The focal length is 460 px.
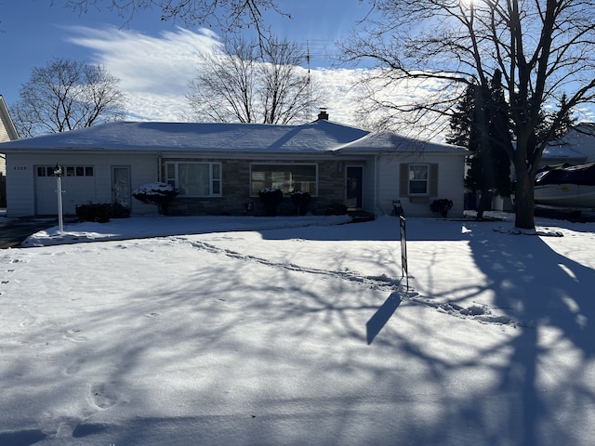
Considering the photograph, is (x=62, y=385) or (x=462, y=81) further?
(x=462, y=81)

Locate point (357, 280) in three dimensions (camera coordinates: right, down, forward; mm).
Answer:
(877, 836, 6660)

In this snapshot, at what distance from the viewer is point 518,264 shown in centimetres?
837

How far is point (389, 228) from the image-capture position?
14383mm

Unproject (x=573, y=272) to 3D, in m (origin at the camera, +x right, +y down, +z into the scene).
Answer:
(4.59, 0.83, 7.58)

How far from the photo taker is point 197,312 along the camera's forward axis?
15.8 ft

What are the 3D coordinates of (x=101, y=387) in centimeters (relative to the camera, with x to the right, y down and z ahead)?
(-131, 111, 305)

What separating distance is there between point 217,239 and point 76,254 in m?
3.37

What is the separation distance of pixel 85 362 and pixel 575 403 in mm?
3455

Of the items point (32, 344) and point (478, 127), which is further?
point (478, 127)

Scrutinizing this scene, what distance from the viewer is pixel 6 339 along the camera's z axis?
3941 millimetres

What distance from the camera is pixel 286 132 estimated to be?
68.2 ft

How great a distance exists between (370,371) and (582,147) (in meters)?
31.7

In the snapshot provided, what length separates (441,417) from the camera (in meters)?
2.80

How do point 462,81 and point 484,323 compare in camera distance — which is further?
point 462,81

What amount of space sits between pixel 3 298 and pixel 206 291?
2.31 m

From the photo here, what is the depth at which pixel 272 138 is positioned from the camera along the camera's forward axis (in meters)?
19.5

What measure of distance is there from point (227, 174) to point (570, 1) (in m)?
12.5

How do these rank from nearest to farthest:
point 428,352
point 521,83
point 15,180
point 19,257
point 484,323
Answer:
point 428,352, point 484,323, point 19,257, point 521,83, point 15,180

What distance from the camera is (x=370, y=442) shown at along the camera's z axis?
254cm

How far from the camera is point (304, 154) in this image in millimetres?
18141

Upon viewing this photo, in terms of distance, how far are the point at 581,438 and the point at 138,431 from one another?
2.52 metres

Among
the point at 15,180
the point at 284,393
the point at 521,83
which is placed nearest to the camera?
the point at 284,393
